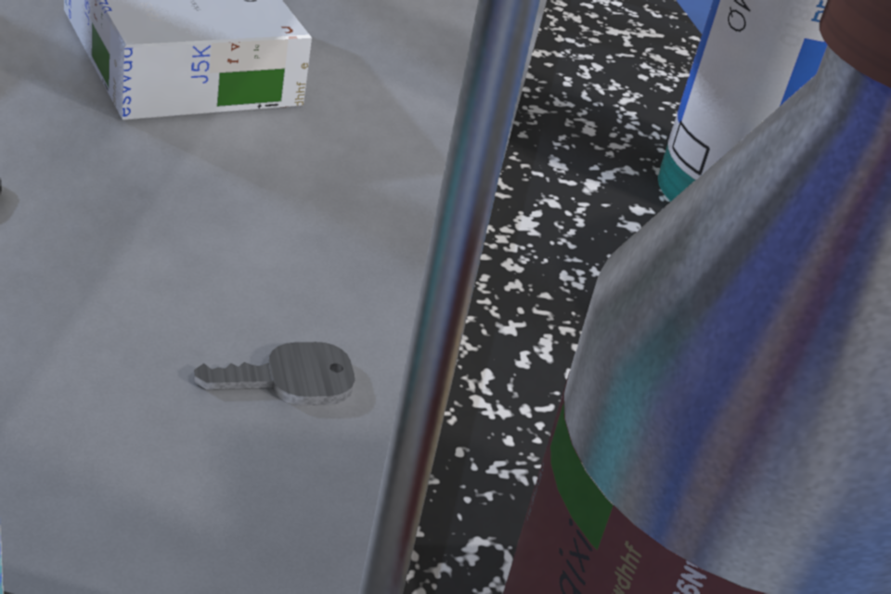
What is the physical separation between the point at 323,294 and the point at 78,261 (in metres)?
0.074

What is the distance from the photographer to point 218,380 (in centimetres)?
35.8

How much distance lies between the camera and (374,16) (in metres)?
0.567

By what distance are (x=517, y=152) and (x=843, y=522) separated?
34.6cm

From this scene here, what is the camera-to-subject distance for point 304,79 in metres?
0.486

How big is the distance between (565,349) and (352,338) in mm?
69

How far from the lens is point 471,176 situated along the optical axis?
0.683 ft

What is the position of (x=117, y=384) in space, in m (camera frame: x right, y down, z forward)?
(-0.089, 0.024, 0.354)

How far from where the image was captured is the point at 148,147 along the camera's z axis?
45.2 cm

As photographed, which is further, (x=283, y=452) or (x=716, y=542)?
(x=283, y=452)

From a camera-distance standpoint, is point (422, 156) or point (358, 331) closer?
point (358, 331)

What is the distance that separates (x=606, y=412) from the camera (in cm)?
18.5

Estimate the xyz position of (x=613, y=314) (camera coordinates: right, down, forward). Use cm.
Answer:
(2.4, 0.2, 18.6)

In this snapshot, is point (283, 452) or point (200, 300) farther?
point (200, 300)

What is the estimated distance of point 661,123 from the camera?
1.785 feet

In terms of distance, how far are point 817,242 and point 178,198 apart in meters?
0.299

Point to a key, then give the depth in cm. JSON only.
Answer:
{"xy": [290, 374], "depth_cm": 36.5}

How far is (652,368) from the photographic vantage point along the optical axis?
17.6cm
